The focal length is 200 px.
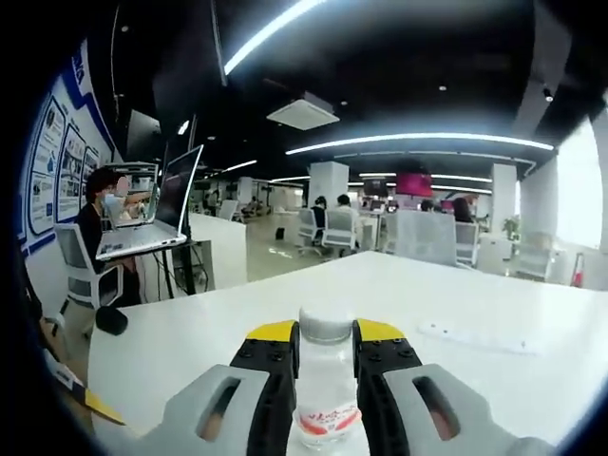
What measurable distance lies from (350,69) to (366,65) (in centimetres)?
24.4

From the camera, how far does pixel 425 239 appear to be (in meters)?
1.262

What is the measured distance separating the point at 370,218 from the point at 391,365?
3.930m

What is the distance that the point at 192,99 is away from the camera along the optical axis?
39.3 cm

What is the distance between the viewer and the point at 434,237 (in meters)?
1.255

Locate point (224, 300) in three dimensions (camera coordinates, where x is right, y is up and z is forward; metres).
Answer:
(-0.244, -0.170, 0.429)

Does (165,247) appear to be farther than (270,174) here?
No

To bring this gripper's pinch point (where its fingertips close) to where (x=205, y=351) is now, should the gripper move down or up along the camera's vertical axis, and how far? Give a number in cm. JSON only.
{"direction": "down", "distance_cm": 14.3}

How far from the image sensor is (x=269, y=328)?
0.300ft

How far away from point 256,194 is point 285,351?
547.3 centimetres

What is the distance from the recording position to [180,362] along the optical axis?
0.201m

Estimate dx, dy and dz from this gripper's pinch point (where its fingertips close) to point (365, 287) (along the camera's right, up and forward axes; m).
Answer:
(0.112, -0.115, 0.459)

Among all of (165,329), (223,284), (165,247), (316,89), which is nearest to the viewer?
(165,329)

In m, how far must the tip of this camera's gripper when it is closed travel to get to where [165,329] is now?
0.370

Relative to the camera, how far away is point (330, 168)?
5042 millimetres

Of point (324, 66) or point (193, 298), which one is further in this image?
point (324, 66)

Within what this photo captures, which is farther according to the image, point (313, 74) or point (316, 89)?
point (316, 89)

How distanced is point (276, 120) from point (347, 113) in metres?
1.296

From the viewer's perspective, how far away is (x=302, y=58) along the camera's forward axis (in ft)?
5.964

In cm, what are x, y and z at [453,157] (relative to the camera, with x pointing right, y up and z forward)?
(352.5, 201.6, 442.1)

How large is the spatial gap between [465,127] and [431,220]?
3.096m

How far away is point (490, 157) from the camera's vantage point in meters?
3.702

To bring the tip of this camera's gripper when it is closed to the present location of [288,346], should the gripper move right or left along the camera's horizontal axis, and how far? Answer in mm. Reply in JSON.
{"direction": "left", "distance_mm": 27}

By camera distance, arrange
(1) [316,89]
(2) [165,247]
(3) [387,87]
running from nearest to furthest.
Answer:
(2) [165,247] → (3) [387,87] → (1) [316,89]

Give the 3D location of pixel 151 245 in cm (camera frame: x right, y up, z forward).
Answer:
(-40.8, -3.4, 34.4)

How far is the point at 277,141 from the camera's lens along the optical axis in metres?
4.578

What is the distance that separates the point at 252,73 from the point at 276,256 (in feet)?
10.095
